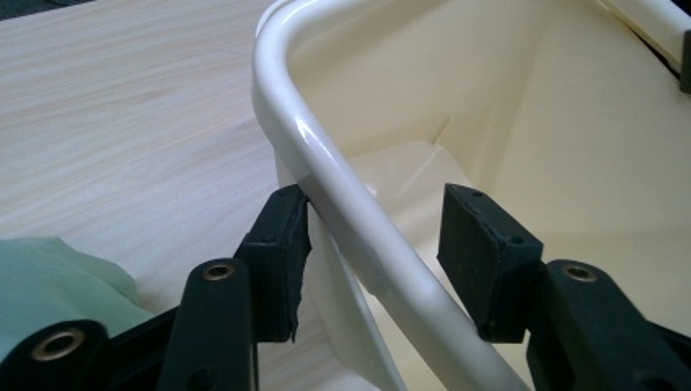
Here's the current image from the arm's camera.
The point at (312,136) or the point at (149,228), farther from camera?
the point at (149,228)
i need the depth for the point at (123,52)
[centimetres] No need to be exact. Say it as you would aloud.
twenty-nine centimetres
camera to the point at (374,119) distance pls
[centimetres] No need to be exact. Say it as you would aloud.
twenty-four centimetres
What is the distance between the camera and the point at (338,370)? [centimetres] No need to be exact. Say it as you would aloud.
twenty-one centimetres
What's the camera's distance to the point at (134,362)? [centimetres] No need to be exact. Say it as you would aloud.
six centimetres
